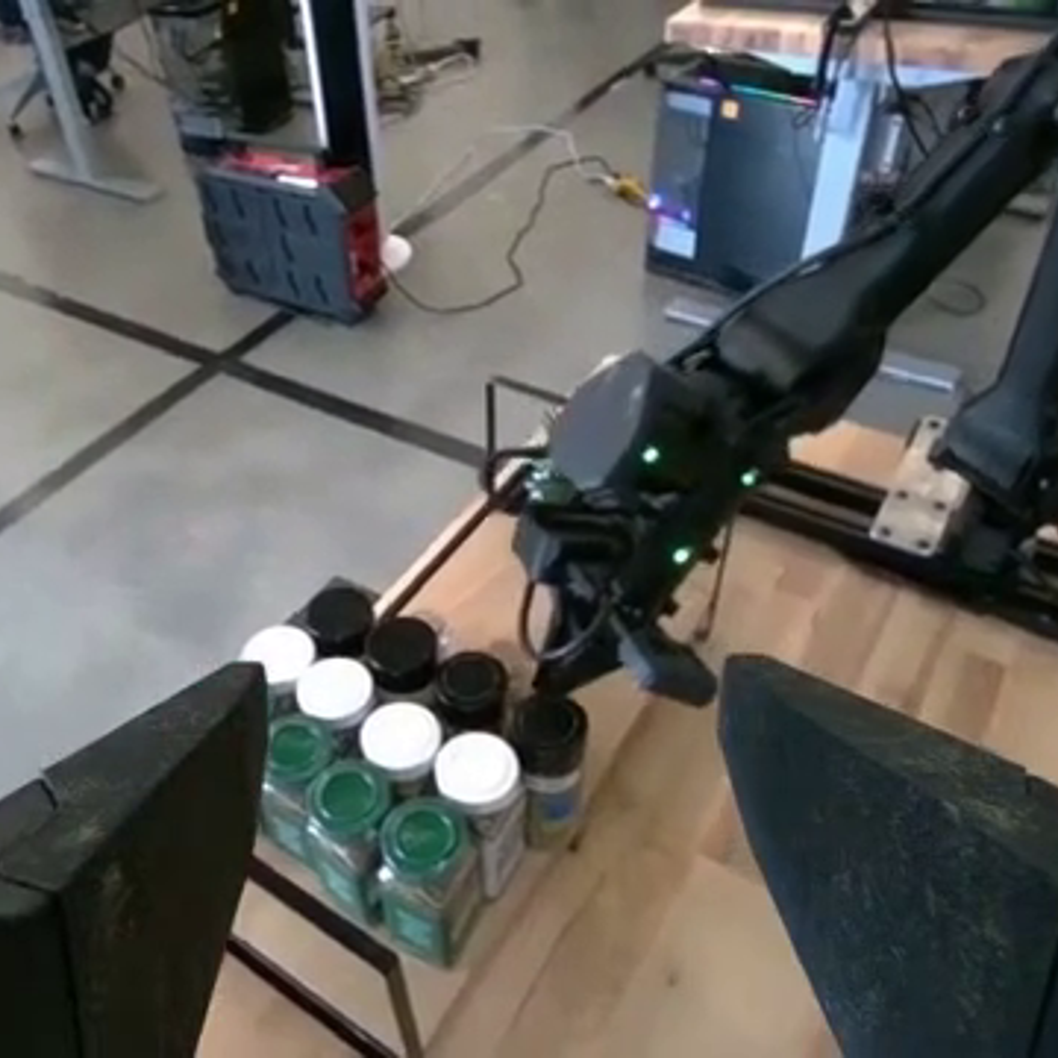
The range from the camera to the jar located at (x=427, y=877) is 473 millimetres.
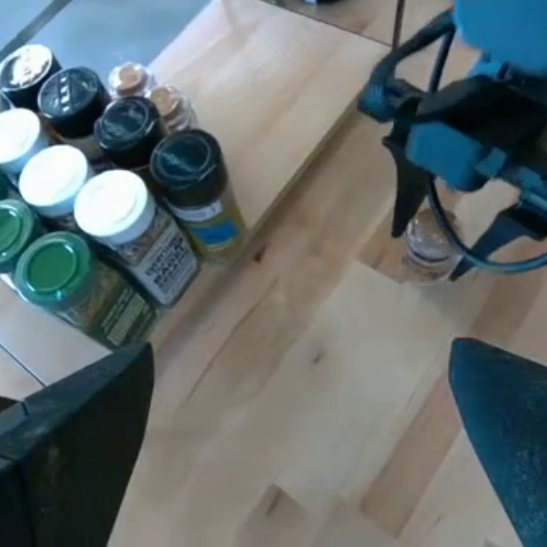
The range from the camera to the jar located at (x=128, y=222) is 275 millimetres.
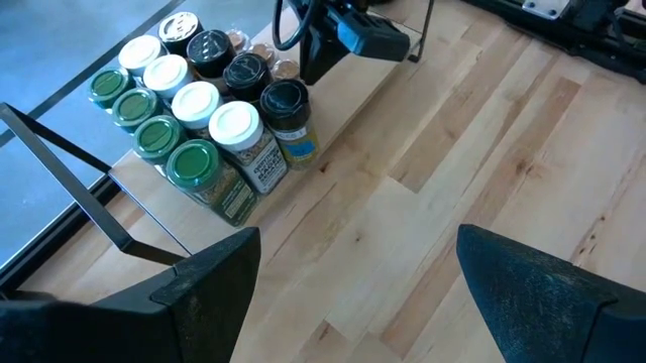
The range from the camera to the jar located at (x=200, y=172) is 263 millimetres.
